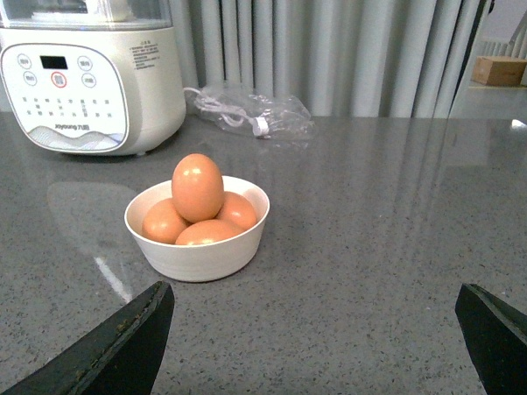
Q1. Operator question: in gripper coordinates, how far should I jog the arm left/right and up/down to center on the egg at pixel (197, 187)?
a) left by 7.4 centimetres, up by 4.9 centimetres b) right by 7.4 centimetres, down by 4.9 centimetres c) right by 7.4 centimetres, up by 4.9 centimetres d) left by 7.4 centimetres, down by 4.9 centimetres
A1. d

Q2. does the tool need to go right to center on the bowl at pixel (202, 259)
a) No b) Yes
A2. a

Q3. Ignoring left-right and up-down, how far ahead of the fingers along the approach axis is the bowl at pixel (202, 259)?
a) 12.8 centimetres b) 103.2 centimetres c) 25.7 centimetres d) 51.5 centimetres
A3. a

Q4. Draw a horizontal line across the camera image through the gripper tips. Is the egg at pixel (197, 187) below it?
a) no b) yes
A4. a

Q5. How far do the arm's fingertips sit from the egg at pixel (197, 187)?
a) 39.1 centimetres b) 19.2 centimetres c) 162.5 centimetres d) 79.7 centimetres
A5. b

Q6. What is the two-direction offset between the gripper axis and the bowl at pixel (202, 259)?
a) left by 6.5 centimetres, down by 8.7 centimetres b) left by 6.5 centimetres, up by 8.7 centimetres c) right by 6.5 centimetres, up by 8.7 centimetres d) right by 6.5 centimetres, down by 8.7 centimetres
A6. a

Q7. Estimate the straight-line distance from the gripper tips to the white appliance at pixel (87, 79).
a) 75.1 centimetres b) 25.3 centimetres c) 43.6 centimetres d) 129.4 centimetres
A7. c

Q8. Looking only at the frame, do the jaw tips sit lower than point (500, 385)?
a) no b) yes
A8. a

